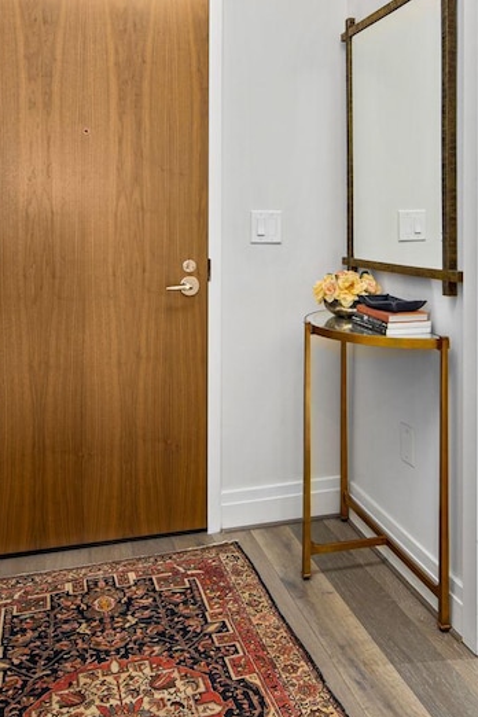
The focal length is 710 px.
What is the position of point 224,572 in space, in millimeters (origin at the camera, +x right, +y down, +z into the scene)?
(-47, 694, 2472)

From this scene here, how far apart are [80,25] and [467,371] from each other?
5.69 feet

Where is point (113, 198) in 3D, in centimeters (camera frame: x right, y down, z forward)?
(-45, -58, 250)

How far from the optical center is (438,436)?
2246 millimetres

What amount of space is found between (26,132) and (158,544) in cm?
154

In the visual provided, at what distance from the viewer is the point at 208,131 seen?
2560mm

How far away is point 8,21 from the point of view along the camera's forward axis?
2303mm

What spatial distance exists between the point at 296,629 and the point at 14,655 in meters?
0.77

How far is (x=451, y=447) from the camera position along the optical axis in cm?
217

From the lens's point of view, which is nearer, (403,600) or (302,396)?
(403,600)

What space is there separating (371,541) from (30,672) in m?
1.12

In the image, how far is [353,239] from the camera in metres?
2.73

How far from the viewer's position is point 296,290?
9.16ft

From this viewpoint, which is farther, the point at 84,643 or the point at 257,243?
the point at 257,243

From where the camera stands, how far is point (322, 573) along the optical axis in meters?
2.48

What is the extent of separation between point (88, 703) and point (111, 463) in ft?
3.05

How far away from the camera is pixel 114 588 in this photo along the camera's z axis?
2.37 m

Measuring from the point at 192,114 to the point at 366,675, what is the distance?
6.12 ft

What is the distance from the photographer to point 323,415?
2901mm

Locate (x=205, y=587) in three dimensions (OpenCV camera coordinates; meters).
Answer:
(-0.11, 0.71, 2.37)

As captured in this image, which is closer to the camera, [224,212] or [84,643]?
[84,643]
